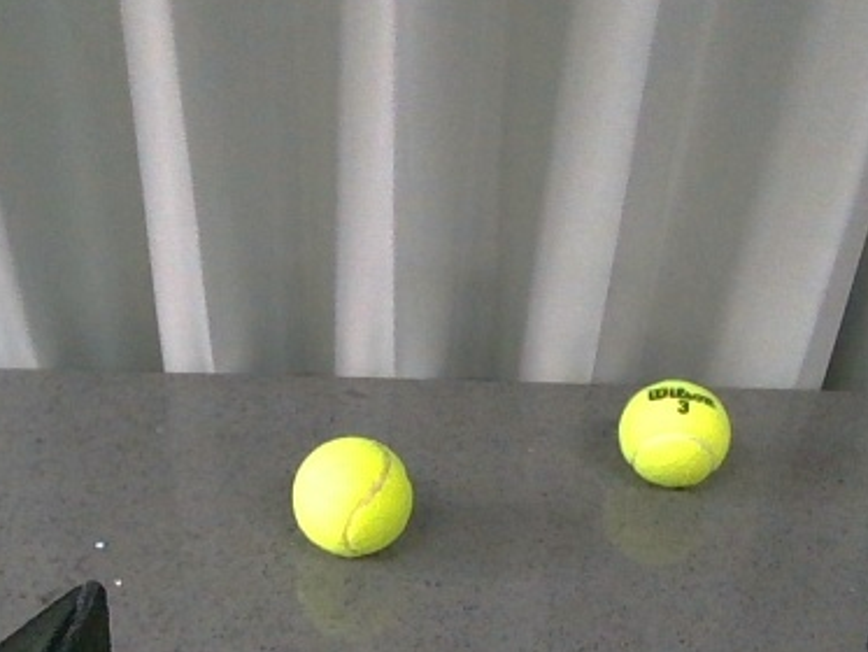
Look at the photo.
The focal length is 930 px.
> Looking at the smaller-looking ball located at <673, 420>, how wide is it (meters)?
about 0.07 m
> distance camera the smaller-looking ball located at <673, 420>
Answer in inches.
about 23 in
